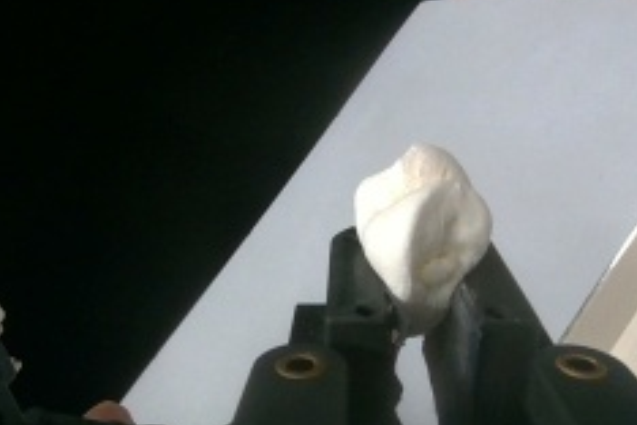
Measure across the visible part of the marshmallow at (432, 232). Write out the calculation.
True size ≈ 2.2 cm
Edges: (372, 263), (486, 206)
Size in the image = √((486 − 372)² + (263 − 206)²) = 127 px
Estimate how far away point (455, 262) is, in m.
0.094
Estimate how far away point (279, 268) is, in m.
0.429
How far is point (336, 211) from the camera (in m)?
0.417
